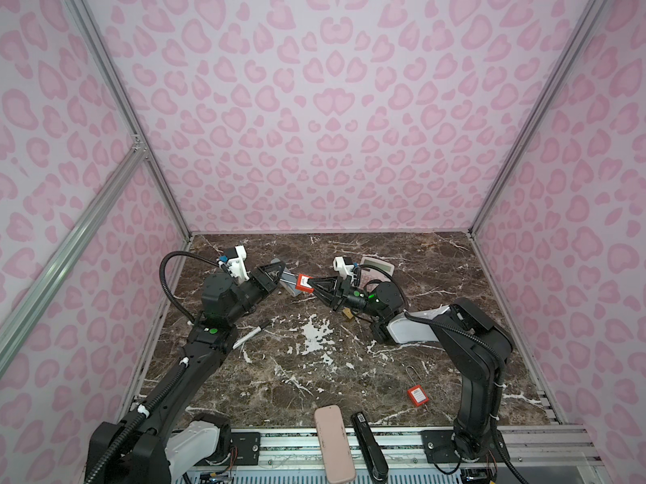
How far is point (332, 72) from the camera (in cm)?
83.5
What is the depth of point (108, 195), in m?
0.776
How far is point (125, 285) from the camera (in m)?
0.901
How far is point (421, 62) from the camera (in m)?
0.817
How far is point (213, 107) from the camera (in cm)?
89.9
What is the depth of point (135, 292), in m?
0.949
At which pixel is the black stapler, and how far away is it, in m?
(374, 456), 0.704 m
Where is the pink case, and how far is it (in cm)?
(338, 466), 70.2 cm
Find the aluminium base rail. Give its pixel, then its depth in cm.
(563, 454), 74.0 cm
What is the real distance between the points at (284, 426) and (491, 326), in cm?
56.8
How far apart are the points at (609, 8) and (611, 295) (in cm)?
66.0
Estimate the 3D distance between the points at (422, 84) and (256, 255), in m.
0.777
